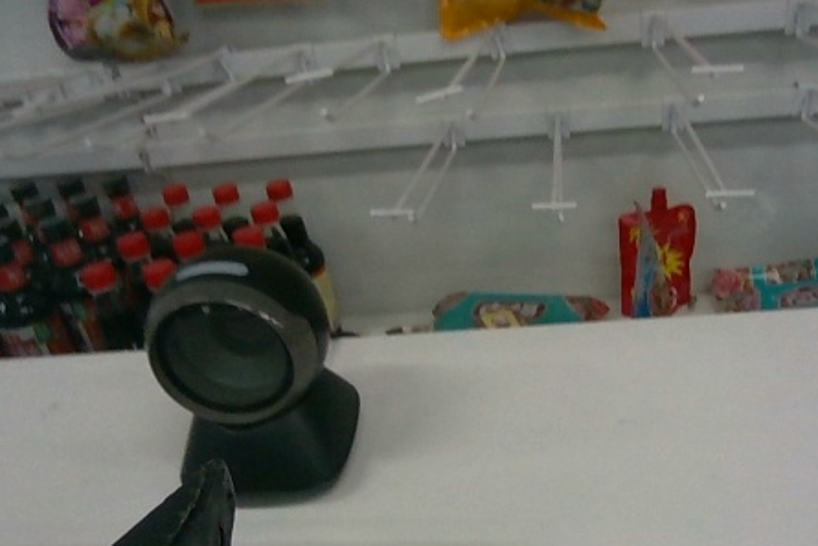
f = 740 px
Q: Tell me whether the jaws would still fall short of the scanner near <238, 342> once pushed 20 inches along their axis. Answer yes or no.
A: no
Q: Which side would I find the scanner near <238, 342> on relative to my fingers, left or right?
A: left
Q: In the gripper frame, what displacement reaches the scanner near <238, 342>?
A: 5.1 inches to the left, 5.4 inches down and 9.6 inches forward
